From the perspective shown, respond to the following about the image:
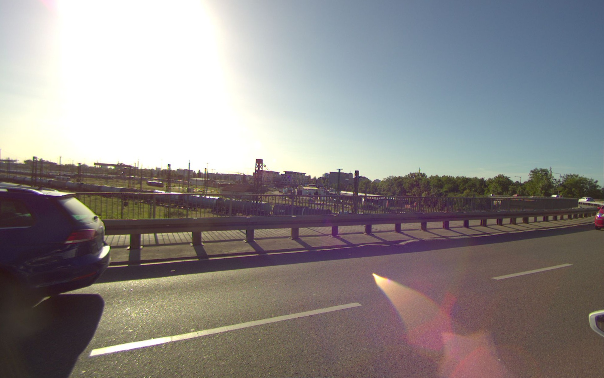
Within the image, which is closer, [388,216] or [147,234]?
[147,234]

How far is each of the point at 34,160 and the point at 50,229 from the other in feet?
180

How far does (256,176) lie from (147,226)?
58.7 feet

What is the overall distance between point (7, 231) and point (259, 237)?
549 centimetres

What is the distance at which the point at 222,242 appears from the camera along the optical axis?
7.57m

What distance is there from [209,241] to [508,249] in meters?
7.76

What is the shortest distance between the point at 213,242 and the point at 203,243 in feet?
0.86

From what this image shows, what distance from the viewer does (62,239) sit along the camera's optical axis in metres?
3.53

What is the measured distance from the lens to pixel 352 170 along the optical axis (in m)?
36.5

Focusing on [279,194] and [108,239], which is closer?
[108,239]

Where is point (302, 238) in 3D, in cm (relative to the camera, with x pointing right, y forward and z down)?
(-6, 839, 123)

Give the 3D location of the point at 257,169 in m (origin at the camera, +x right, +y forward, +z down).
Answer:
(-3.32, 21.73, -1.47)

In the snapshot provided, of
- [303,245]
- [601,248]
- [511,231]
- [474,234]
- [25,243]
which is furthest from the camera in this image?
[511,231]

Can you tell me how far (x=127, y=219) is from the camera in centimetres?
401

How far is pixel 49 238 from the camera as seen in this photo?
11.4 feet

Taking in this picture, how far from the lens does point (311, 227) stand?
32.7 feet

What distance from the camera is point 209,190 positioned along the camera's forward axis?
10.3 metres

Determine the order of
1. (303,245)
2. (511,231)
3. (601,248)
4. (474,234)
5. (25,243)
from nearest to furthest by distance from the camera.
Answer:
1. (25,243)
2. (303,245)
3. (601,248)
4. (474,234)
5. (511,231)

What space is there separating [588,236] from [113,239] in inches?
557

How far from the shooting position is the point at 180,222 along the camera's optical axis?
23.5 feet

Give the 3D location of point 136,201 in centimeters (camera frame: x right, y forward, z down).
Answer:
(-220, 407, 13)

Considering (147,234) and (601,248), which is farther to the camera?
(601,248)

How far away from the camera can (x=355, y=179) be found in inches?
1435
